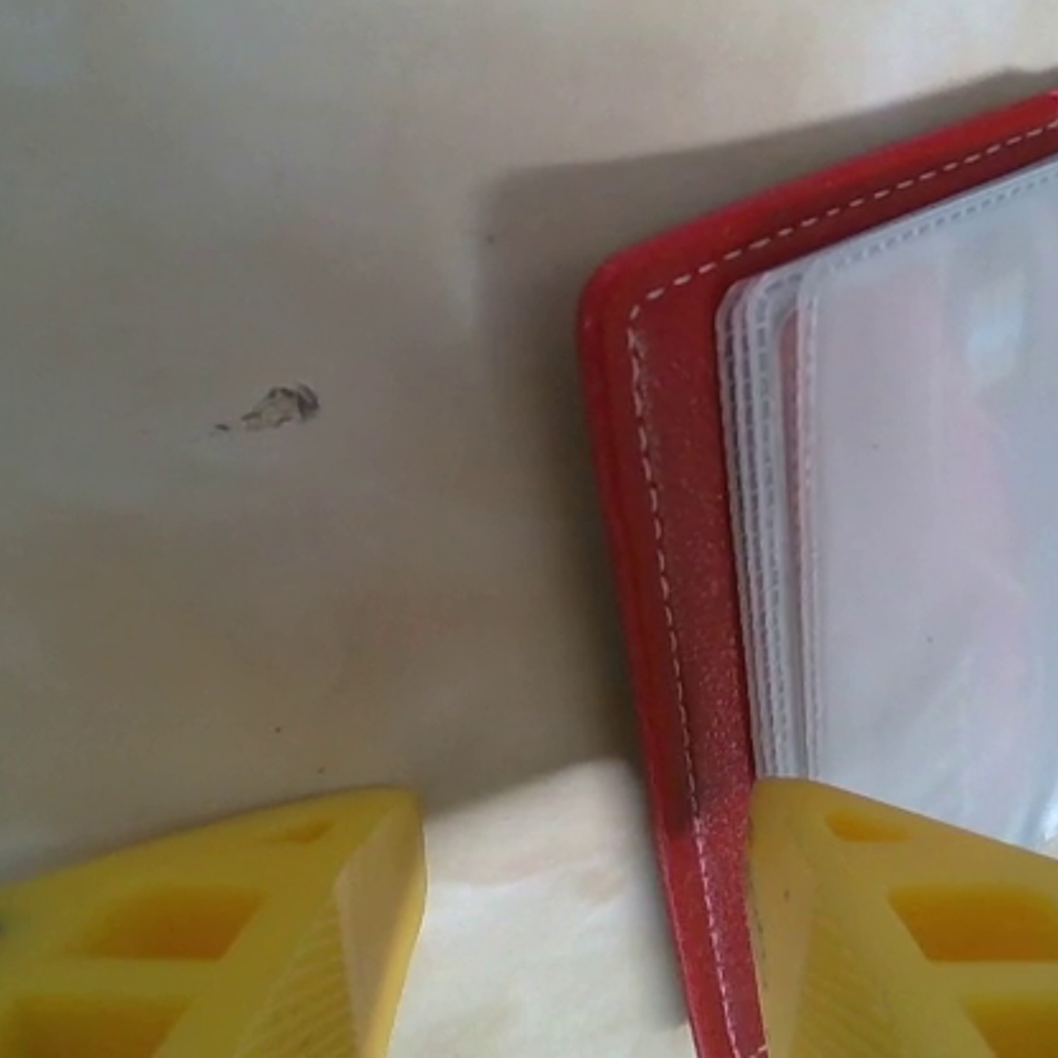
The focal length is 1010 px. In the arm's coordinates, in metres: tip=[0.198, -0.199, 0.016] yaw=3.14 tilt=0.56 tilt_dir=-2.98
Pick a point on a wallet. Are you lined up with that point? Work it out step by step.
Wallet: pixel (876, 382)
Where the gripper would land: (546, 786)
Error right in the picture ≈ 0.028 m
Error up in the picture ≈ 0.040 m
Picture right, in the arm's axes = (cos(yaw), sin(yaw)) = (cos(3.14), sin(3.14)) = (-1.000, 0.002)
Picture up, in the arm's axes = (-sin(yaw), cos(yaw)) = (-0.002, -1.000)
Move = error right · picture right + error up · picture up = 0.028 · (-1.000, 0.002) + 0.040 · (-0.002, -1.000) = (-0.028, -0.040) m
Target = tip + move = (0.198, -0.199) + (-0.028, -0.040) = (0.170, -0.239) m
Length of the move = √((-0.028)² + (-0.040)²) = 0.049 m
Lined up (within 0.02 m)? 0.049 ≥ 0.02, so no
